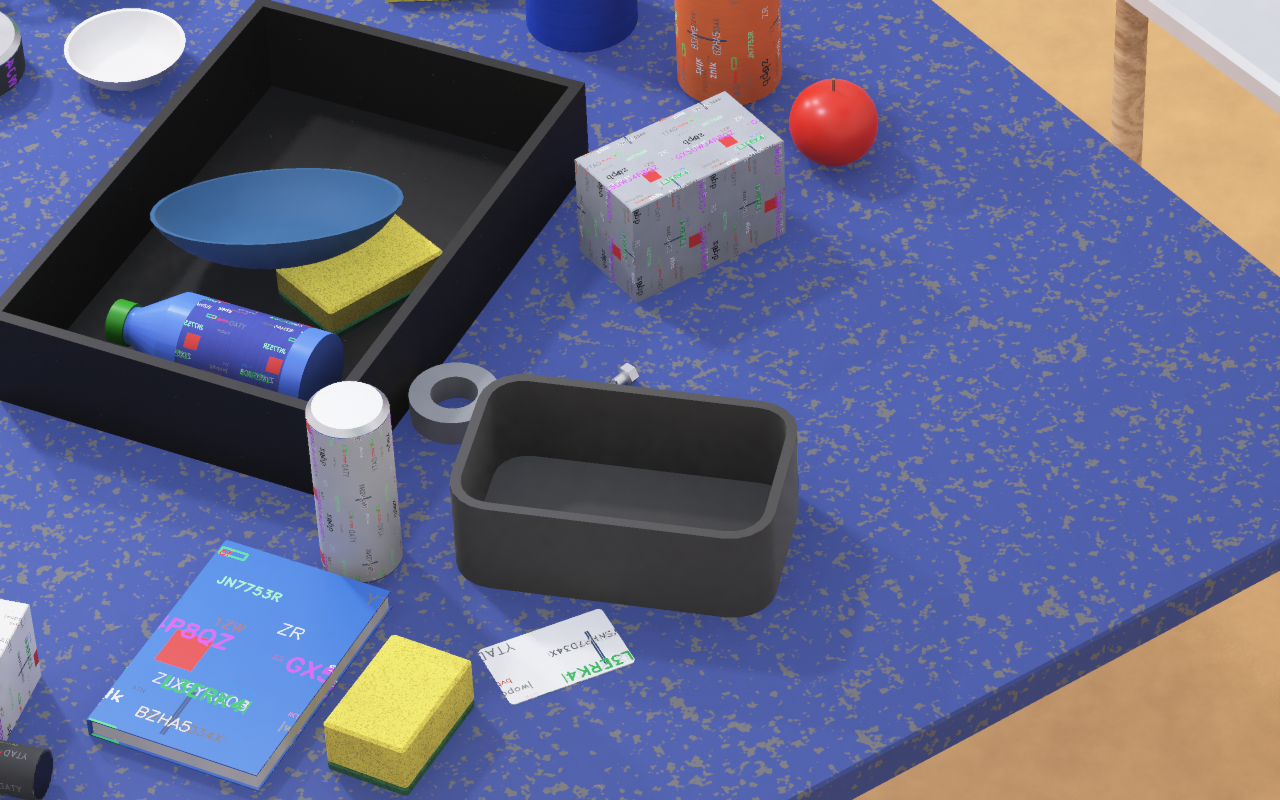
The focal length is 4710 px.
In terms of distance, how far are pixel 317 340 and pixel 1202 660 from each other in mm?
1175

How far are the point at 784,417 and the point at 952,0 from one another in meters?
1.758

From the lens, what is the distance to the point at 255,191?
3282 mm

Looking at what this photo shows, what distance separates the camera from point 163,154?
3.283 metres

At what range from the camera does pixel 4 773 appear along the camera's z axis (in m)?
2.873

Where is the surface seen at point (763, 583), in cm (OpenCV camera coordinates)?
(7.8, 11.6, 298.1)

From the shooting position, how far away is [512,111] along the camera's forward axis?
10.903 ft

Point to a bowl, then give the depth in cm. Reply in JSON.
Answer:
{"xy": [277, 216], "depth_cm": 327.1}

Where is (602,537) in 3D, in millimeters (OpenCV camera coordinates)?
(-24, 87, 2967)

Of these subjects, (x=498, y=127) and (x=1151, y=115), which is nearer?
(x=498, y=127)

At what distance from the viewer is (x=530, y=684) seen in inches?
116.18

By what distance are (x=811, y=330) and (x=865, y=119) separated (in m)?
0.184

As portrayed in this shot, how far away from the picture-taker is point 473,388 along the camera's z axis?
3143 millimetres

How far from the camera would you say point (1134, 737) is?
3.950 m

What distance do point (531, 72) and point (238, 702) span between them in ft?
1.915

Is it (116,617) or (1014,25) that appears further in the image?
(1014,25)

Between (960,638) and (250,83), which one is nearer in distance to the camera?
(960,638)

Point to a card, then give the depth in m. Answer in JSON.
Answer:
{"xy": [556, 656], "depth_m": 2.969}

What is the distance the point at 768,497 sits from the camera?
10.068 ft
